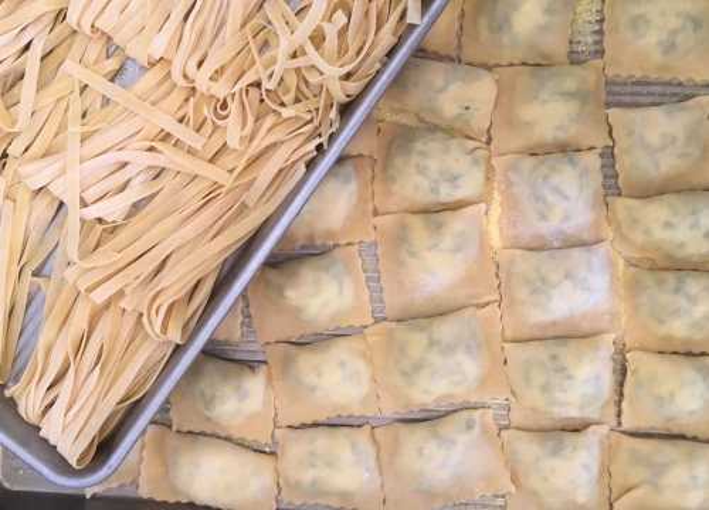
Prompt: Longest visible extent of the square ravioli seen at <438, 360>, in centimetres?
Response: 6.0 cm.

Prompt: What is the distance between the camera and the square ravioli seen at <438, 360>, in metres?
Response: 0.584 m.

